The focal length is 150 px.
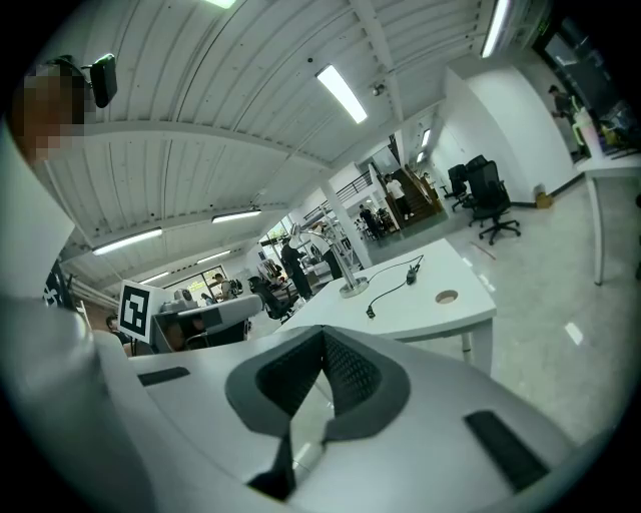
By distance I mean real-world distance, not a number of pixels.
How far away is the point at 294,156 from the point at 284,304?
2612 mm

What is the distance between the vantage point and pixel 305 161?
276.2cm

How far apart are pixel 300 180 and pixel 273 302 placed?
121.02 inches

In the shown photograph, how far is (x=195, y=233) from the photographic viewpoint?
3198 millimetres

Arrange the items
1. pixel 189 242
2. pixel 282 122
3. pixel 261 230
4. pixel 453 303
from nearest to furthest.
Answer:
pixel 453 303 → pixel 282 122 → pixel 189 242 → pixel 261 230

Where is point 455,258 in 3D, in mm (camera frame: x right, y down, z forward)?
(476, 15, 440)

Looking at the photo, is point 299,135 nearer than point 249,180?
Yes

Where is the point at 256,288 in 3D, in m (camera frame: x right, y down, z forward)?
(-1.086, 0.571, 2.380)

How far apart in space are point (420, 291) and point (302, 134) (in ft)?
9.288

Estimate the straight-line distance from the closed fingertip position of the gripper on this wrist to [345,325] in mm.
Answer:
411

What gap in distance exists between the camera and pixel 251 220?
4461 millimetres

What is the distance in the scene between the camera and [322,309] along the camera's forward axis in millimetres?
701

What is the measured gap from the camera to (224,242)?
4.462 m

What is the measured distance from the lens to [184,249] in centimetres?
352.6

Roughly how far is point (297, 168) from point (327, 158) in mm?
775

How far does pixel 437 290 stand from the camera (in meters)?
0.360

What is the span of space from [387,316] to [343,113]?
3026mm

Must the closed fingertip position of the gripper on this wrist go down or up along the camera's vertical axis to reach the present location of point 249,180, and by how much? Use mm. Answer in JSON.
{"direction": "up", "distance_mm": 1508}

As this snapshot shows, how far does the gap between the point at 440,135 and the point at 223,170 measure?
545.8 cm

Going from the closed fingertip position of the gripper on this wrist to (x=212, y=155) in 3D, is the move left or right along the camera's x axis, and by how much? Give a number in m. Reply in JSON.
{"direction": "left", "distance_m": 1.526}

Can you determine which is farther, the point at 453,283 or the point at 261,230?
the point at 261,230

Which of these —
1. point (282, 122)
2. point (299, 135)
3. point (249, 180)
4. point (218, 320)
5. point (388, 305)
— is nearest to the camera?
point (218, 320)

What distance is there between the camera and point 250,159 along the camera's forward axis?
7.088 feet

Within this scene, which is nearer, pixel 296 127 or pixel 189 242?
pixel 296 127

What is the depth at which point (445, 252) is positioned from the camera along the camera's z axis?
20.50 inches

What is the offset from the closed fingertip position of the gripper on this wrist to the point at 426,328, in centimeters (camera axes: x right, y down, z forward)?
(23.4, 10.9, 16.7)

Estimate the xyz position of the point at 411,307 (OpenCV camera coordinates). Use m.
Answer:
(0.243, 0.145, 0.367)
